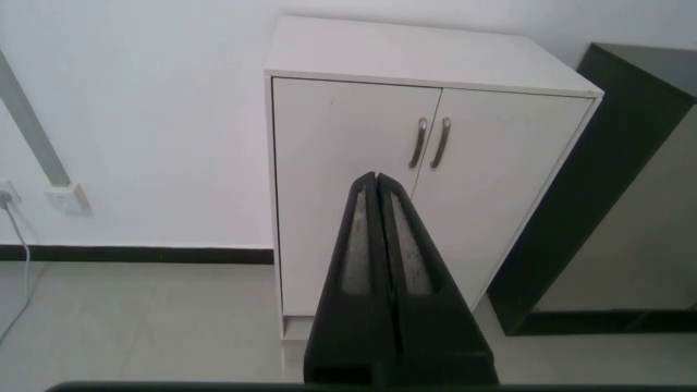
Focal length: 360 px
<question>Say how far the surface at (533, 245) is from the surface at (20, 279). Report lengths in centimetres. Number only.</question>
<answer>118.8</answer>
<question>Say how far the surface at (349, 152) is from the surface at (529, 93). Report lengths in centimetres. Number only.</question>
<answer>23.6</answer>
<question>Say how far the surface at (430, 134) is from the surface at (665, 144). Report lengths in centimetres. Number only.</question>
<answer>34.6</answer>
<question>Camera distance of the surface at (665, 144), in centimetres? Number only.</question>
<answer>50.0</answer>
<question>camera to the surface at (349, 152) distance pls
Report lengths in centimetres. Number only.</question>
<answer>46.8</answer>
